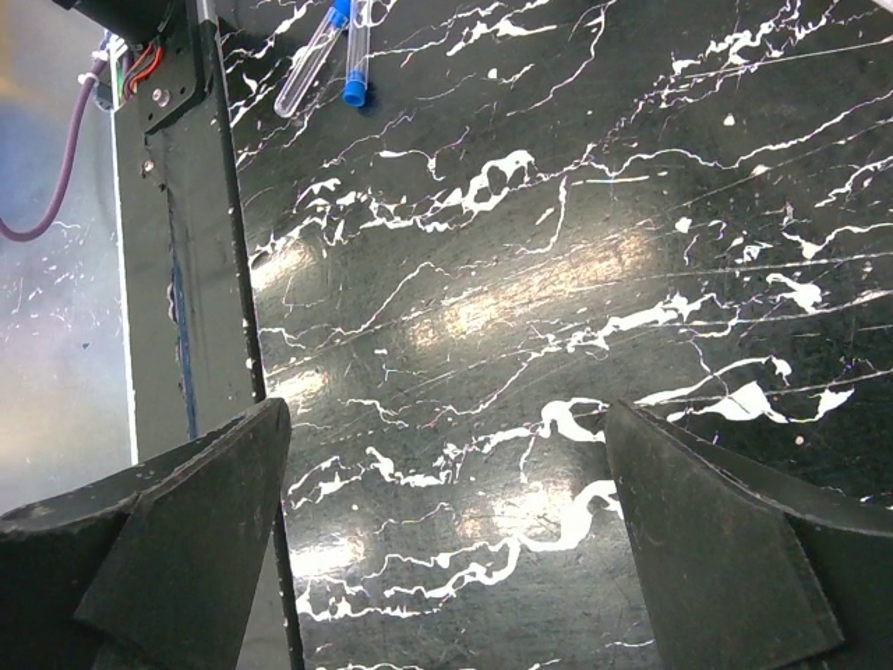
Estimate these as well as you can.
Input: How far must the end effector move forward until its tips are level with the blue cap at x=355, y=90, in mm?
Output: 247 millimeters.
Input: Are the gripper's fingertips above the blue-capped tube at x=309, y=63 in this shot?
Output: No.
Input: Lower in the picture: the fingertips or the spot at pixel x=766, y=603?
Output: The spot at pixel x=766, y=603.
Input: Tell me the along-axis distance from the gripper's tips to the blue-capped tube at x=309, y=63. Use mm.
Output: 297 millimeters.
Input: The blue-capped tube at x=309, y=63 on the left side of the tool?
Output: Yes.
